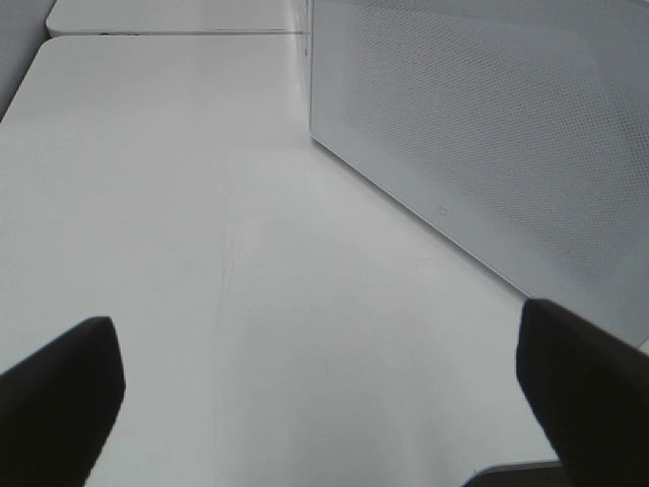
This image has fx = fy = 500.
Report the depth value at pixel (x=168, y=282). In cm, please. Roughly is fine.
42 centimeters, roughly.

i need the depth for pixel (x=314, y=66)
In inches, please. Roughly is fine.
Close to 18 inches.

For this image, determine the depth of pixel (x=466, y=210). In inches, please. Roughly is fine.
Around 16 inches.

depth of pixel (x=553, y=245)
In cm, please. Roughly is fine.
Around 35 centimeters.

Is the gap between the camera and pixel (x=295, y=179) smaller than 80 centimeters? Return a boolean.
true

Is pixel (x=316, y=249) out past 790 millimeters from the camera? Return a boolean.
false

